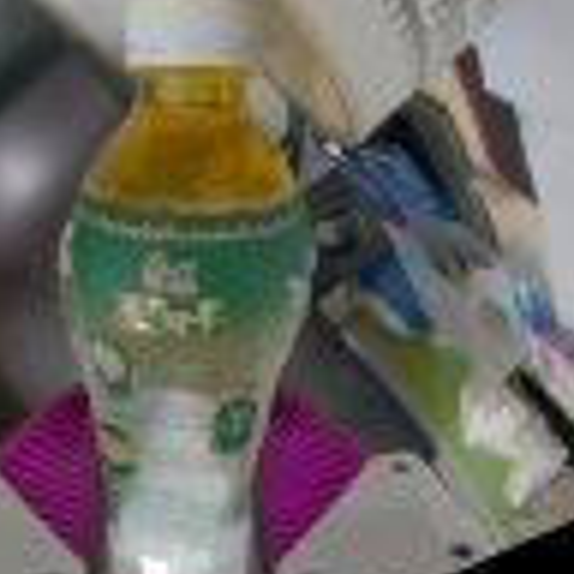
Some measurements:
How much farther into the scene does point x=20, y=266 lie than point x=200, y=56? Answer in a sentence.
How much farther point x=20, y=266 is than point x=200, y=56 from the camera: 28.0 cm.
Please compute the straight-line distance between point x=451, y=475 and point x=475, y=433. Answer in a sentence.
The 3D distance between point x=451, y=475 and point x=475, y=433 comes to 8.2 cm.
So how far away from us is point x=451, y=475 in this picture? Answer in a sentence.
The z-distance from the camera to point x=451, y=475 is 55.3 cm.
